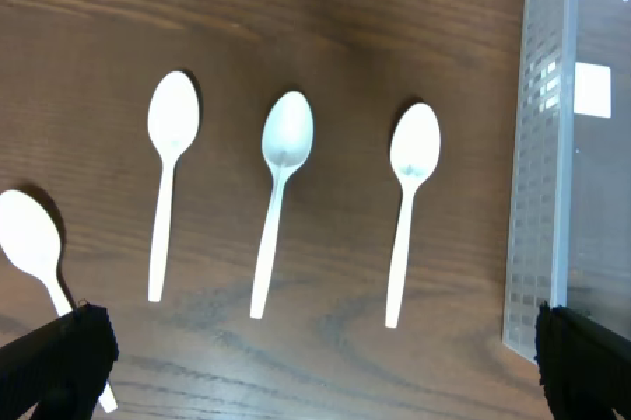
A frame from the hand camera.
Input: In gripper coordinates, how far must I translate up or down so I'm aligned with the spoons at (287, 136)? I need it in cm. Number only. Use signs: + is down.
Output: 5.5
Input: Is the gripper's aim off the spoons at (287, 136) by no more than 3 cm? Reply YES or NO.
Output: NO
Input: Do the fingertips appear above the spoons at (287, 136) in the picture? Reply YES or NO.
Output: NO
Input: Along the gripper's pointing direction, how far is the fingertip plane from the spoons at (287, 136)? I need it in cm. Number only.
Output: 24.5
